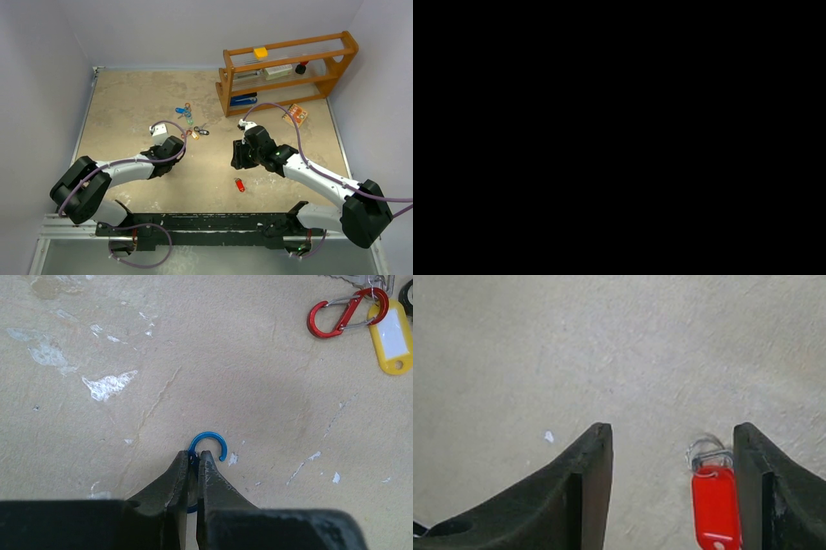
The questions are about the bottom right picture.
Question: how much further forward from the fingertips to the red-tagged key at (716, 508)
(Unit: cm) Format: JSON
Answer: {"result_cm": 1.7}

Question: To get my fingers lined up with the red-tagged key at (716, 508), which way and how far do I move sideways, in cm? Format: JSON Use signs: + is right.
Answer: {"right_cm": 2.0}

